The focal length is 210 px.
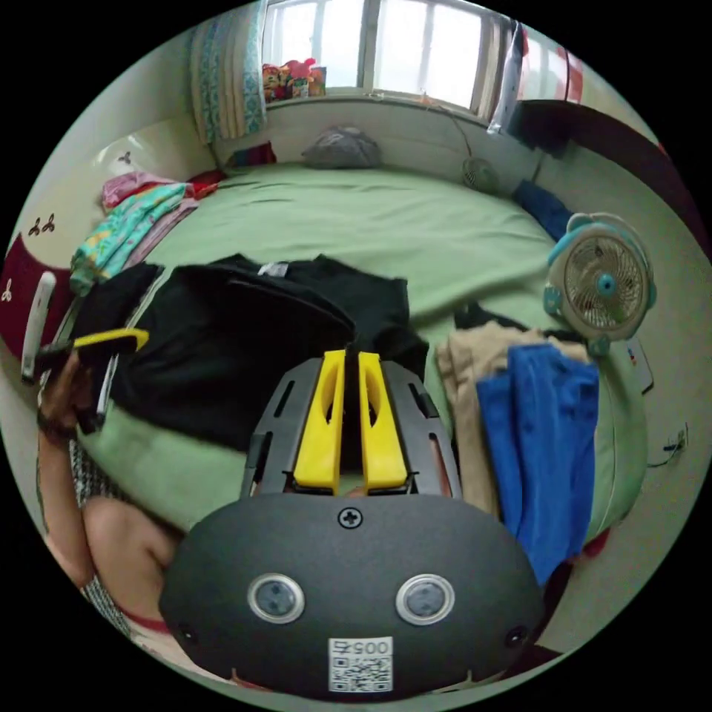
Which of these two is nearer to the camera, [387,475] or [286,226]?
[387,475]

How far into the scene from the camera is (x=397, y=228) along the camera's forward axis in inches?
18.66

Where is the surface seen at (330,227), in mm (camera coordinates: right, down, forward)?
(-69, -337, 462)

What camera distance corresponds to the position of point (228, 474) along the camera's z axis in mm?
205

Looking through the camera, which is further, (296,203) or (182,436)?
(296,203)

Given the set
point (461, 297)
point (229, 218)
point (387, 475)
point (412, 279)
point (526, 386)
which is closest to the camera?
point (387, 475)

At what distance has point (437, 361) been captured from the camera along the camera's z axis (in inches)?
10.93

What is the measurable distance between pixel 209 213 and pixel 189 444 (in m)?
0.871

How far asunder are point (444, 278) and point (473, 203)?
68.4cm

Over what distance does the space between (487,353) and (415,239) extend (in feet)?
1.162

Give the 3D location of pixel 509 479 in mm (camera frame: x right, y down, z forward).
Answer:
(146, 114, 147)

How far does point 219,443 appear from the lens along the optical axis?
22.1 cm

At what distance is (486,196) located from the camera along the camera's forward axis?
2.517ft

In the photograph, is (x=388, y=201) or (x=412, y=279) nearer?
(x=412, y=279)

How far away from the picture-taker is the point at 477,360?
0.223 meters

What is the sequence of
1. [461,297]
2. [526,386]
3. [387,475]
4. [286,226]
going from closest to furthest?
[387,475]
[526,386]
[461,297]
[286,226]

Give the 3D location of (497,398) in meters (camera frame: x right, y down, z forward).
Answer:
(0.146, 0.040, 0.185)

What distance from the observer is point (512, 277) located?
36.0cm

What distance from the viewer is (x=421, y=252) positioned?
41.0 cm

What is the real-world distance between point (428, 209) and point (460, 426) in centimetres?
69.5

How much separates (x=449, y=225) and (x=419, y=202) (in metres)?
0.185

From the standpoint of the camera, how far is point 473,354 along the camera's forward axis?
0.748ft

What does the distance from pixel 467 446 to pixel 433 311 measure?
8.05 inches
